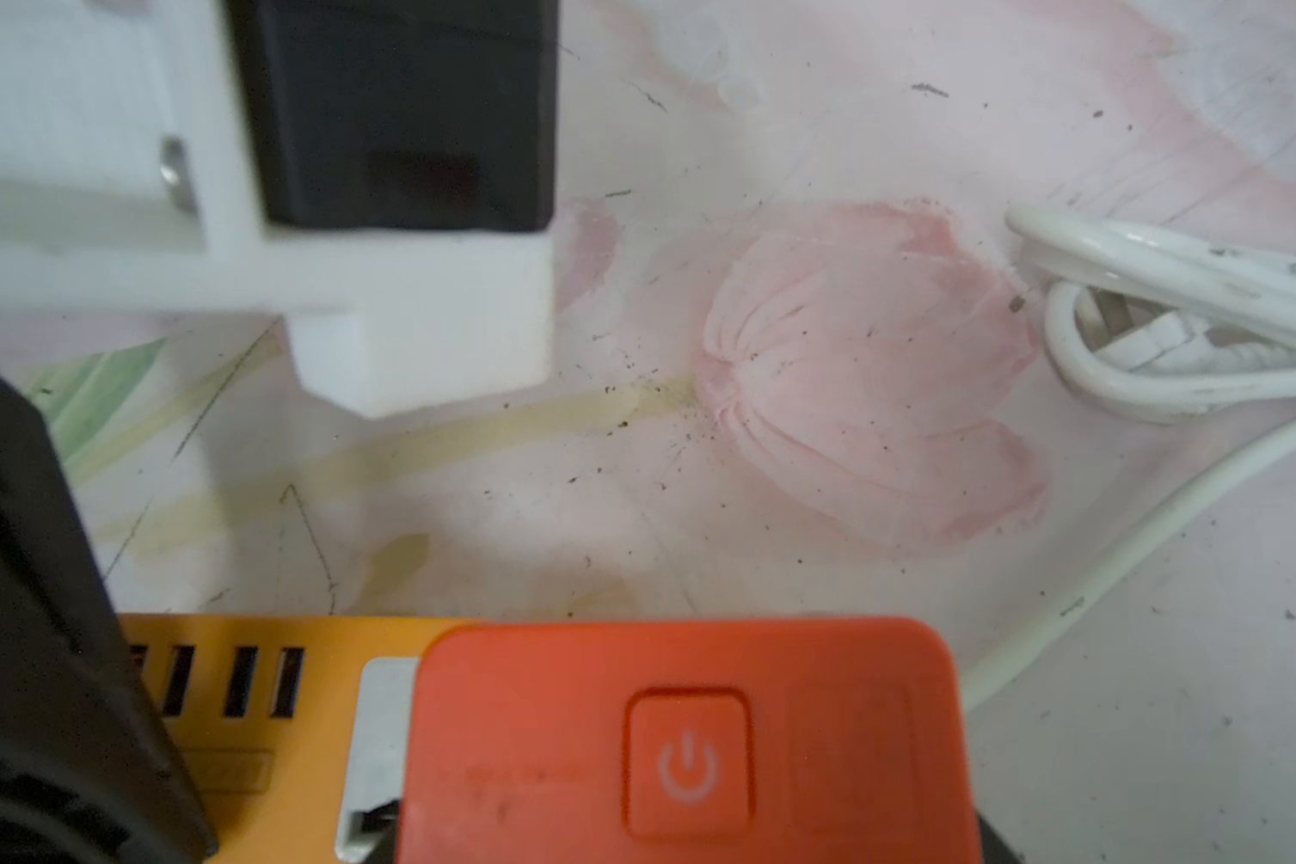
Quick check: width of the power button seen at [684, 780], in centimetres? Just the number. 1.2
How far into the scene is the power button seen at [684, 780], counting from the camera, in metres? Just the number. 0.057
